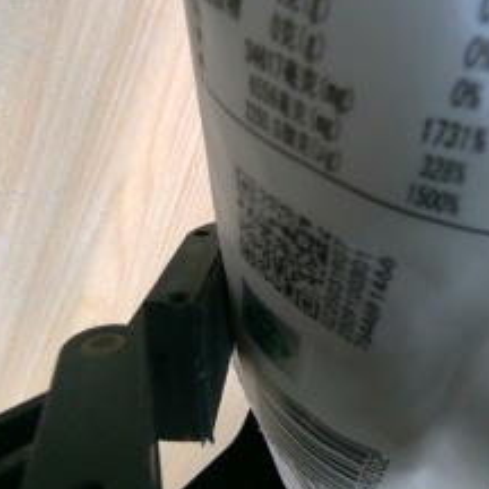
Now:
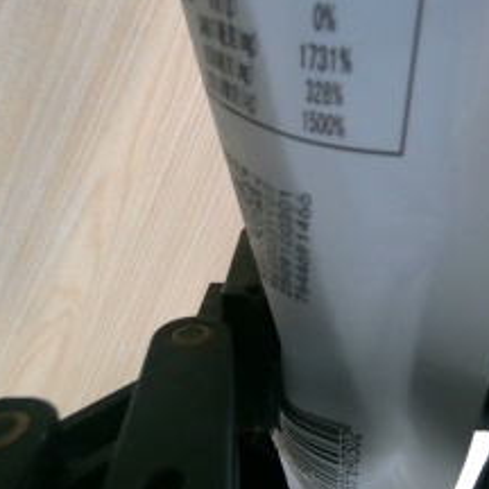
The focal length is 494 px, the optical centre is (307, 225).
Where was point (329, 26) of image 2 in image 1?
moved
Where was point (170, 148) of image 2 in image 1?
[191, 143]
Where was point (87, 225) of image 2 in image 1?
[108, 231]
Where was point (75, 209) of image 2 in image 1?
[95, 214]
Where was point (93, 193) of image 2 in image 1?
[113, 196]
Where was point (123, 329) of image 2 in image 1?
hidden
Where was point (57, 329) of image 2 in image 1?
hidden
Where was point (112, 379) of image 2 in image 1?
hidden
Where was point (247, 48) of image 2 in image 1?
moved
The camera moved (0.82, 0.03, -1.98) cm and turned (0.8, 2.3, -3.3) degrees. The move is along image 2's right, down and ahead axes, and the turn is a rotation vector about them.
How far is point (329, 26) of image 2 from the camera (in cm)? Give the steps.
Same point in image 1: it moved, so can't triangulate
Depth by eye ≈ 4.8 cm
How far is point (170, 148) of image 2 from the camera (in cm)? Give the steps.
Same point in image 1: (191, 143)
Lens distortion: small
With the camera's turn undone = (191, 143) rotated by (-0.8, -2.3, 3.3) degrees = (175, 142)
Shift in y = 142 − 148 = -6 px, too small to triangulate
Depth by eye ≈ 27.7 cm
